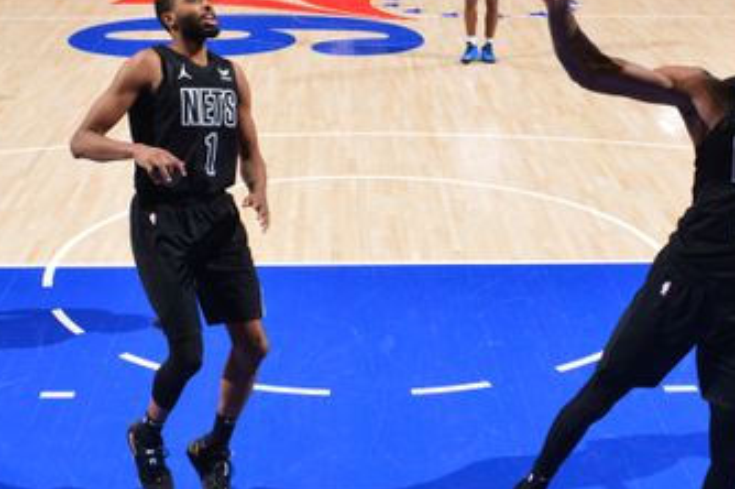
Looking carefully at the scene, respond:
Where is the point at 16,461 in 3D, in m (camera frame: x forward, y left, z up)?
(4.92, 1.32, -0.81)

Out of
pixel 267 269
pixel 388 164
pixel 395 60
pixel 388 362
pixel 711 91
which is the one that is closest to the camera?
pixel 711 91

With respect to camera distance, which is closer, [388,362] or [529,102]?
[388,362]

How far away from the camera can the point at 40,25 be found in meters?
13.2

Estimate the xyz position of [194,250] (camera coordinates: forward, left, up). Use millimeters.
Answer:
(4401, 581, -18)

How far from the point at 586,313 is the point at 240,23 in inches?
303

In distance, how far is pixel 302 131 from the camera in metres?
9.36

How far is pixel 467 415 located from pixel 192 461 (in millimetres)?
1191

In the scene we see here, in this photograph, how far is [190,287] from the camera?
175 inches

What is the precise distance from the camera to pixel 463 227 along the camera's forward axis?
24.6 ft

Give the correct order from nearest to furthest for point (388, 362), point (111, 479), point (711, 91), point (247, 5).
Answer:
point (711, 91), point (111, 479), point (388, 362), point (247, 5)

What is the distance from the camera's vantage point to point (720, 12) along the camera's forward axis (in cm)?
1406

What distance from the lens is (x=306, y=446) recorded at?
5038mm

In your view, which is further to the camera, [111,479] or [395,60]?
[395,60]

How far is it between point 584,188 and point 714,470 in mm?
4389

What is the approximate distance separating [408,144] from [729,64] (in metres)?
3.89

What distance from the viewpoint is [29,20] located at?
13378 millimetres

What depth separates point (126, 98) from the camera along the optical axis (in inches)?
169

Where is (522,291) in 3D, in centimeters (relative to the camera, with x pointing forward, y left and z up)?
(653, -78, -24)

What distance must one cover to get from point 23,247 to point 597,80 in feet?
14.7

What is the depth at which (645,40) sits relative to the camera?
12.5m

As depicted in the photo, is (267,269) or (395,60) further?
(395,60)

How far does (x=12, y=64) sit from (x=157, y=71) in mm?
7594
